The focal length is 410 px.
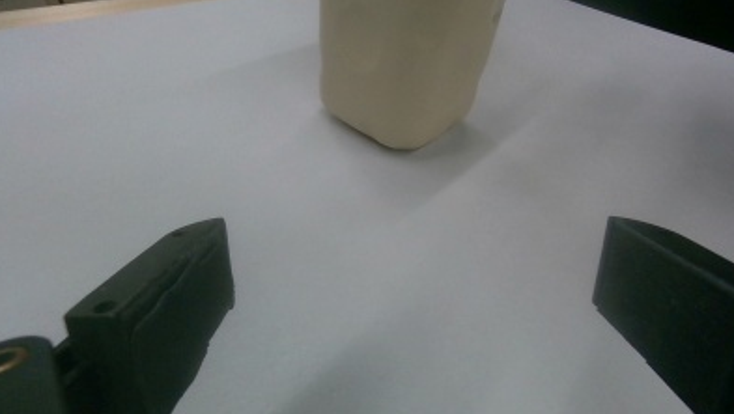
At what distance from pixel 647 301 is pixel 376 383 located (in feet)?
0.317

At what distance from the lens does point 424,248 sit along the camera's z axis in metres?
0.193

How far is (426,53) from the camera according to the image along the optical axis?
0.194m

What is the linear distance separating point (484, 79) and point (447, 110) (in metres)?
0.112

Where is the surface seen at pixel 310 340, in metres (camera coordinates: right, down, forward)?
(-0.021, 0.051, 0.155)

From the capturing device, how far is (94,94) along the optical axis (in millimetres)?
257

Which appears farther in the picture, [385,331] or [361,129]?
[361,129]

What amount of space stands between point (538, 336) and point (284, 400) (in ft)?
0.339

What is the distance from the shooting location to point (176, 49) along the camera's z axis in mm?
310

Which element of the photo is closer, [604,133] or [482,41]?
[482,41]

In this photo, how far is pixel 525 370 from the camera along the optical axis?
0.154m

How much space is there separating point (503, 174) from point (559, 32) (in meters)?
0.277

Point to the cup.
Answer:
[408,60]

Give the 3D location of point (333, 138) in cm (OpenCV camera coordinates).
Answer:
(-2.0, -4.1, 24.8)

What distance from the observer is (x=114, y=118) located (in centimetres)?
24.1

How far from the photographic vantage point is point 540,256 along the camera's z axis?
19.6 cm

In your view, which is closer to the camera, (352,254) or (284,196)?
(352,254)

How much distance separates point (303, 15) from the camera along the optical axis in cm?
38.2
